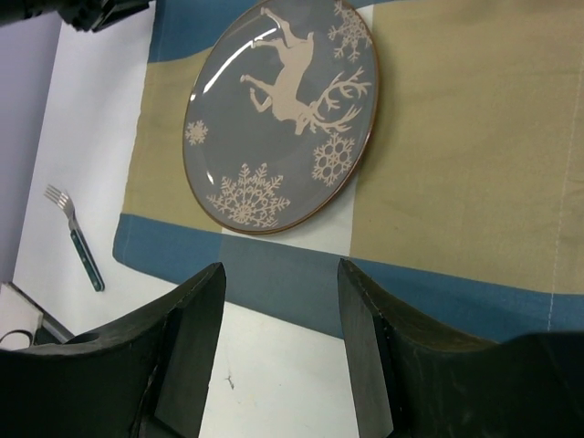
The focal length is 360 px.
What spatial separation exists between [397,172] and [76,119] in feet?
1.77

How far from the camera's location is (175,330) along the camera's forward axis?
0.08m

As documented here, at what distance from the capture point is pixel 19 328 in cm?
60.8

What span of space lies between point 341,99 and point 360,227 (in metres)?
0.10

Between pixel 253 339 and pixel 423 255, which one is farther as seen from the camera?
pixel 253 339

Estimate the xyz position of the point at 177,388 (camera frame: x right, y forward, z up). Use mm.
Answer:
(-28, 86, -40)

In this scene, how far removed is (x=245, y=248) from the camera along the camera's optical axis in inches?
12.98

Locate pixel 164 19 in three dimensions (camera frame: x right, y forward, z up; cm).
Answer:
(-16.2, 44.8, 25.4)

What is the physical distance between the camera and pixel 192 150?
0.37 m

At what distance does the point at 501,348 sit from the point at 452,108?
0.23 m

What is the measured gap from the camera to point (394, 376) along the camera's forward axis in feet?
0.21

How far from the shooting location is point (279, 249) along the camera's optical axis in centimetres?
30.8

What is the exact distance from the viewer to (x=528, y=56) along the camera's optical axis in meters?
0.21

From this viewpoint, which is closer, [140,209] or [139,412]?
[139,412]

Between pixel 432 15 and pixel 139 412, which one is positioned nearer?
pixel 139 412

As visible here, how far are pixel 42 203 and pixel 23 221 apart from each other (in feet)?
0.36

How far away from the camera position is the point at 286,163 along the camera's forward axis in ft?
1.01
